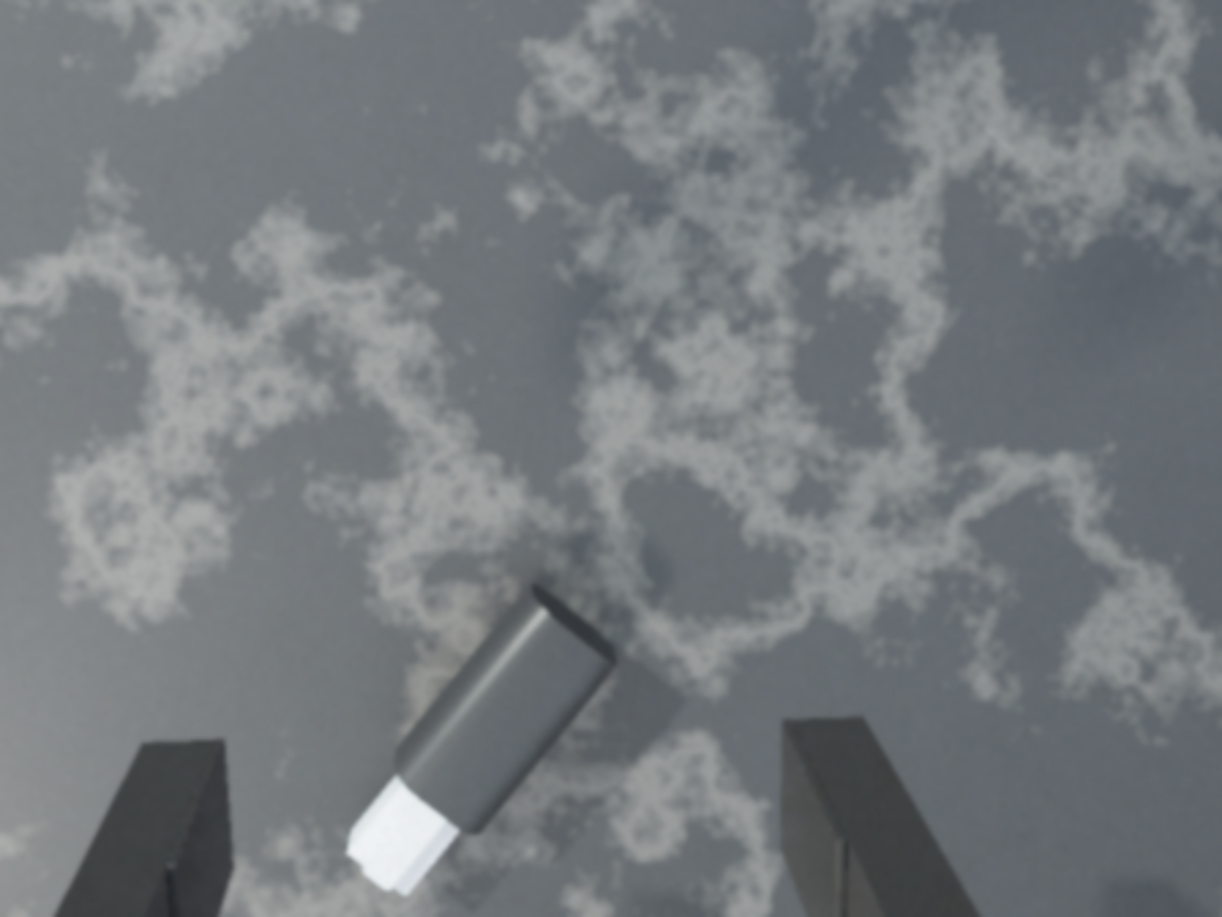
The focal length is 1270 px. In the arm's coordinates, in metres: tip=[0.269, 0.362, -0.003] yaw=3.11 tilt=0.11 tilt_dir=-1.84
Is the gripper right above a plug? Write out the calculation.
Plug: at (484, 735)
Where the gripper would land: (491, 618)
Offset right in the image ≈ -0.002 m
Offset up in the image ≈ -0.013 m
Image right, in the arm's axes = (cos(yaw), sin(yaw)) = (cos(3.11), sin(3.11)) = (-1.000, 0.032)
Image up, in the arm's axes = (-sin(yaw), cos(yaw)) = (-0.032, -1.000)
Move = offset right × image right + offset up × image up = -0.002 × (-1.000, 0.032) + (-0.013) × (-0.032, -1.000) = (0.002, 0.013) m
Target = tip + move = (0.269, 0.362) + (0.002, 0.013) = (0.271, 0.375) m
Distance to move = √(0.002² + 0.013²) = 0.013 m
Lined up (within 0.02 m)? 0.013 < 0.02, so yes
